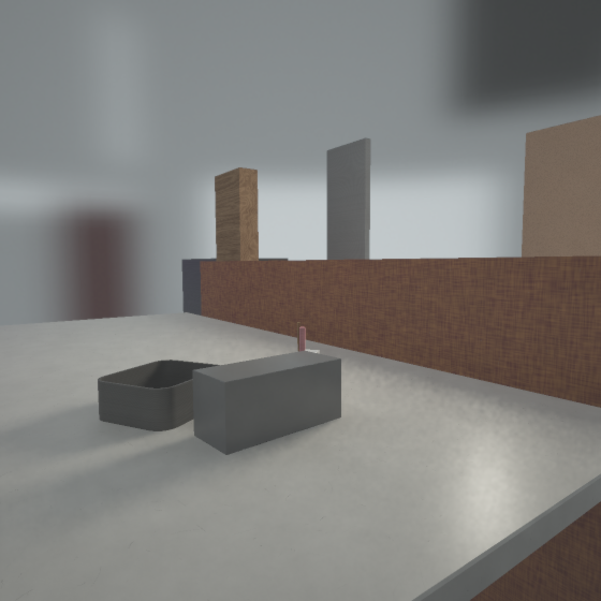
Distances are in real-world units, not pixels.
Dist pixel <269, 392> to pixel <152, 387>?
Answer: approximately 28.1 cm
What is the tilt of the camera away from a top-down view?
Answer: approximately 85°
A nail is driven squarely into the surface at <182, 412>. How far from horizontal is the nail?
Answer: approximately 0°
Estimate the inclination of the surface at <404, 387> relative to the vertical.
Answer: approximately 90°
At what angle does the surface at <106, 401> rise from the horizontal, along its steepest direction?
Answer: approximately 90°
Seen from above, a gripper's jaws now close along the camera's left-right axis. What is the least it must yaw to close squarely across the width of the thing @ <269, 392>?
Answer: approximately 49°
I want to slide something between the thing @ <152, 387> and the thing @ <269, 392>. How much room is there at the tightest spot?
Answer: approximately 4.1 cm
